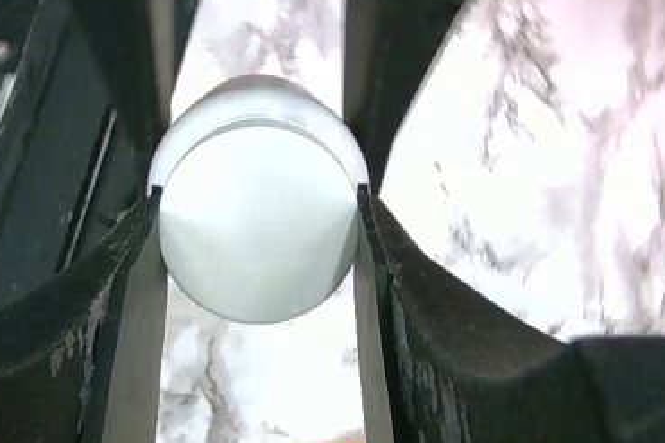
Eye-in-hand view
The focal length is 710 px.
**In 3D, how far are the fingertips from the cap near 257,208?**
Looks like 17 millimeters.

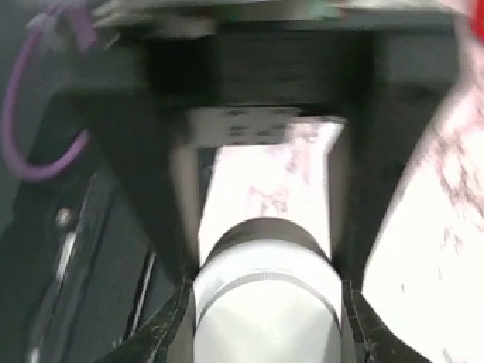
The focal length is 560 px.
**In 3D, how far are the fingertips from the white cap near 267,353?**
Looks like 15 millimeters.

